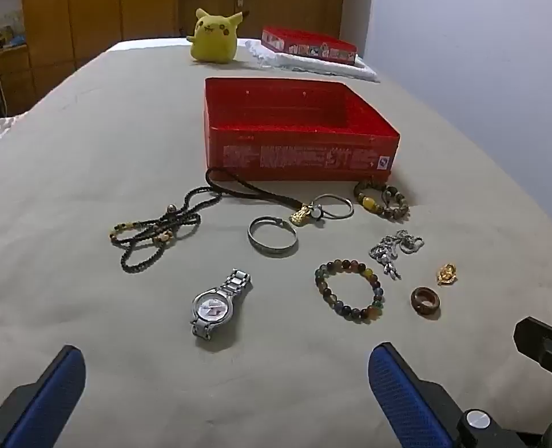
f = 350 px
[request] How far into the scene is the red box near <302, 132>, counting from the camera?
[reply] 40.1 cm.
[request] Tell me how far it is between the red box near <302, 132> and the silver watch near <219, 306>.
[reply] 23.5 cm.
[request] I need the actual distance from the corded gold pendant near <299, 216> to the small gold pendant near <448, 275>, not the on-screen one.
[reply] 16.9 cm.
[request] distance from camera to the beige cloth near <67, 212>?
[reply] 34.2 cm.
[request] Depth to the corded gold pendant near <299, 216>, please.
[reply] 37.0 cm.
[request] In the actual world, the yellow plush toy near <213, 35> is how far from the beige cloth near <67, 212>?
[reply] 69.9 cm.
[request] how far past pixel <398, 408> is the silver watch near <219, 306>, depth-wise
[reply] 16.7 cm.
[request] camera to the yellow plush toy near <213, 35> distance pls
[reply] 83.2 cm.
